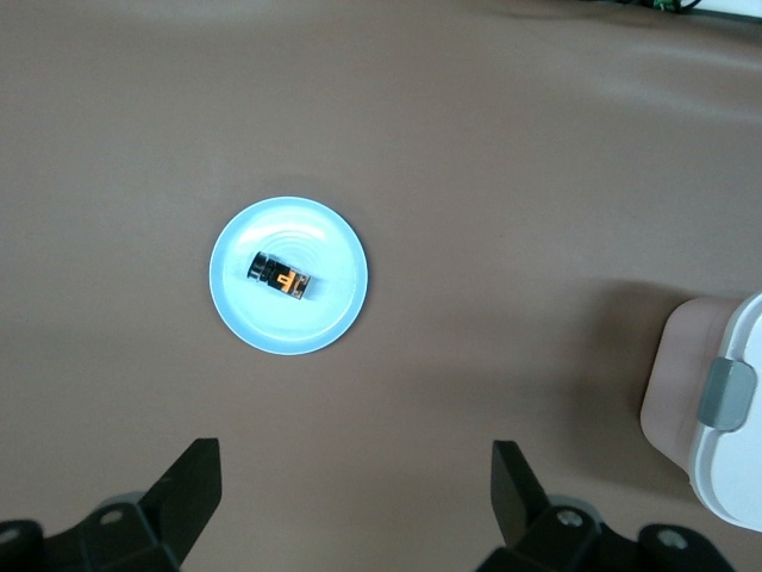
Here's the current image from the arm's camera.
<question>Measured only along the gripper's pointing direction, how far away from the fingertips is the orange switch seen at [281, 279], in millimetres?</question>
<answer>361</answer>
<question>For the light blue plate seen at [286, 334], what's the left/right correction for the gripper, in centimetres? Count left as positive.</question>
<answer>+11.0</answer>
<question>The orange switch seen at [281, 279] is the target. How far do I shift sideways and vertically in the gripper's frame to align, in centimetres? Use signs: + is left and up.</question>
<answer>+10.7, +4.4</answer>
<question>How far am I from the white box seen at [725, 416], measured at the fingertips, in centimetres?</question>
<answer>41.5</answer>
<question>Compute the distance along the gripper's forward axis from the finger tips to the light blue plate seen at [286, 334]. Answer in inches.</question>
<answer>15.5</answer>
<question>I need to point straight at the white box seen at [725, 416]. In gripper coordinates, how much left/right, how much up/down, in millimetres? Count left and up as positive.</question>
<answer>-323, -75</answer>
